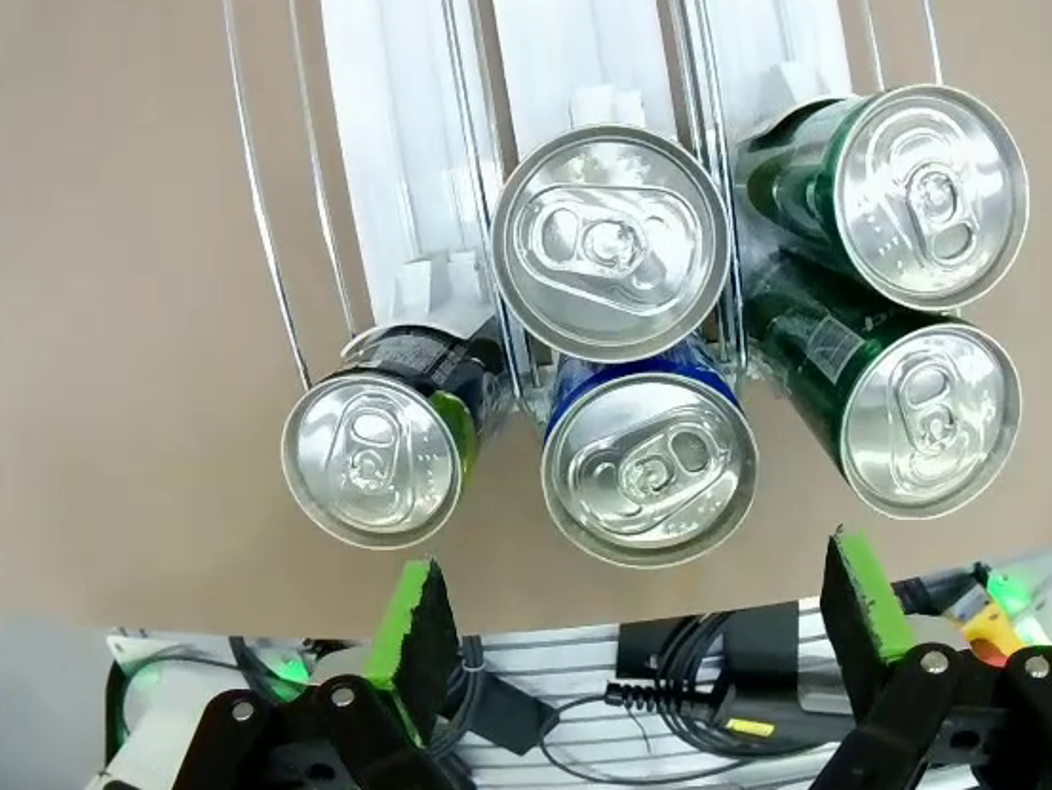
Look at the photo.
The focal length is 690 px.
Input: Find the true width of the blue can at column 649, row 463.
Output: 2.0 in.
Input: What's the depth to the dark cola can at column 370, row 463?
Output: 7.0 in.
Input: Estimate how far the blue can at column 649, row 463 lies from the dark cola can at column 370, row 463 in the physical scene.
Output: 3.0 in.
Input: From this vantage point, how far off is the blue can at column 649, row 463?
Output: 6.3 in.
